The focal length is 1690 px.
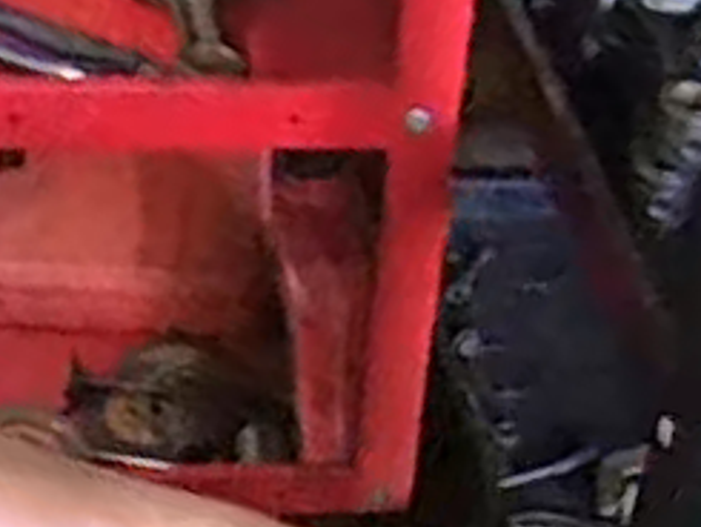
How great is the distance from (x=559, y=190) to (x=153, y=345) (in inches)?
14.13

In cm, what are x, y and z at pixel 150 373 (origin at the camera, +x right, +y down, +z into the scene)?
(-15.3, 8.4, 129.3)

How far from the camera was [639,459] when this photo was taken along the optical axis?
120.7cm

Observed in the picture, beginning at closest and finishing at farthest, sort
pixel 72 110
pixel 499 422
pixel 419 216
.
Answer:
pixel 72 110
pixel 419 216
pixel 499 422

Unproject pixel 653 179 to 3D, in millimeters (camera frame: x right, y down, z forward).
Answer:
(169, -47, 945)

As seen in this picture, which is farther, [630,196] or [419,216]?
[419,216]

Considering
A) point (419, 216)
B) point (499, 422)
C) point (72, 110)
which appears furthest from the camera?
point (499, 422)

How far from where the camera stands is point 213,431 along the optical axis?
1185 mm

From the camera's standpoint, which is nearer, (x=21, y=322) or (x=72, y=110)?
(x=72, y=110)

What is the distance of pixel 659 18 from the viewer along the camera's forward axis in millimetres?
1054

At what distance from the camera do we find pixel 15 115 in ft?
3.068

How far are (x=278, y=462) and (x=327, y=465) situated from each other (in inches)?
1.45

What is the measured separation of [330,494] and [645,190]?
33.4 centimetres

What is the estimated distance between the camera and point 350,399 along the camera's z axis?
44.50 inches

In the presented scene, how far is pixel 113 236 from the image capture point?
1.271 meters

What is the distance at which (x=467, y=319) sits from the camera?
132.3cm

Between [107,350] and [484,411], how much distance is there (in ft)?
0.968

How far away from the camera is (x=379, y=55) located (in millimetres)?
1119

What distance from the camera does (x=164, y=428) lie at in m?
1.183

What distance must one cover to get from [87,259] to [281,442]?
8.77 inches

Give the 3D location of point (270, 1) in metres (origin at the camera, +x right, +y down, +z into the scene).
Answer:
(-0.051, -0.166, 1.084)

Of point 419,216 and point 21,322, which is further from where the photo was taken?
point 21,322

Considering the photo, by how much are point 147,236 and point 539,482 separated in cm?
34.5
